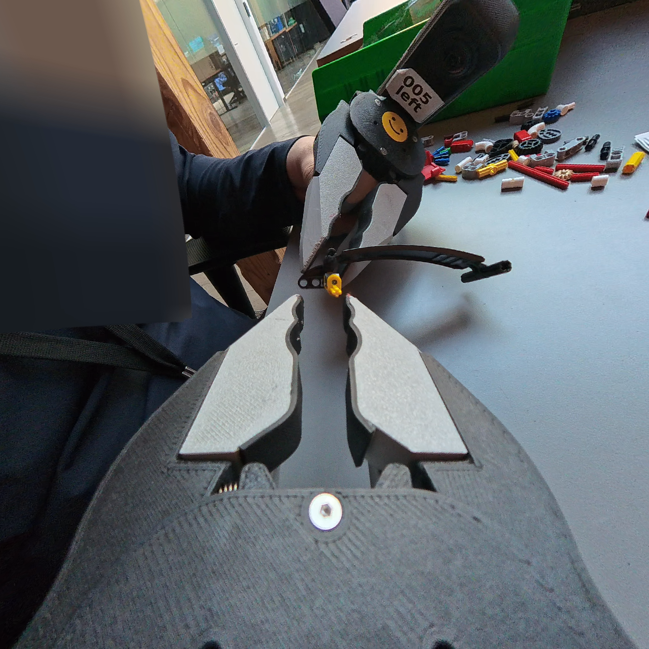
Depth reading at the surface at [198, 42]?
a. 5.750 meters b. 2.033 meters c. 3.419 meters

c

How much depth separates the surface at [619, 490] from the surface at [587, 333]?
a. 0.013 meters b. 0.039 meters c. 0.019 meters d. 0.027 meters

b

From the camera, how far is the surface at [392, 284]?
a. 0.127 meters b. 0.072 meters c. 0.226 meters d. 0.040 meters

c

Can you tell how far the surface at [586, 358] is from the camera?
a. 0.091 meters b. 0.143 meters

b

